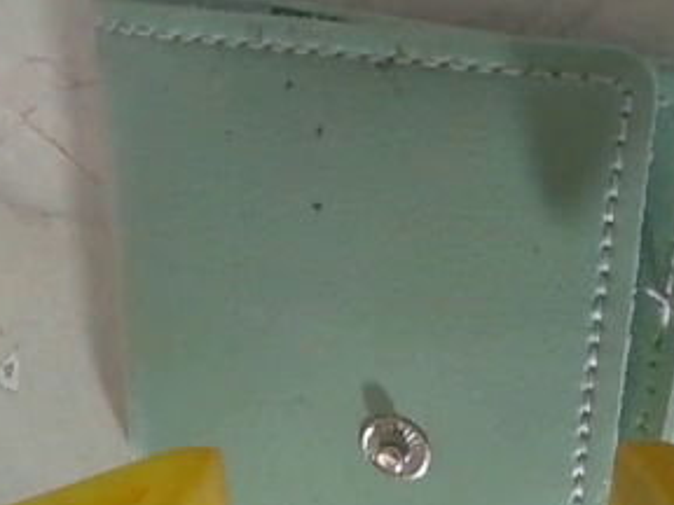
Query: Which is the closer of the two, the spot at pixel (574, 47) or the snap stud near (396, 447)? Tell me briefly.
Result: The spot at pixel (574, 47), by the look of it.
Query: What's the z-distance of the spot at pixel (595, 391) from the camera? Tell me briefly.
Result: Estimated at 103 mm.
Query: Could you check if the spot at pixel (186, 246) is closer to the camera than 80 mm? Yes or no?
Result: no
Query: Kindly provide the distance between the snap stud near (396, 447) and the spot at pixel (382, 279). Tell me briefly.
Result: 23 mm or so.
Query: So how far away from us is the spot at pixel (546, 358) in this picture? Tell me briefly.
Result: Looks like 104 mm.
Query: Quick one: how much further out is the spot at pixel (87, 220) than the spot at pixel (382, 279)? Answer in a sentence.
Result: The gap is 45 mm.
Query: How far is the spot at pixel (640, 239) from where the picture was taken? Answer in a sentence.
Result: Its depth is about 102 mm.
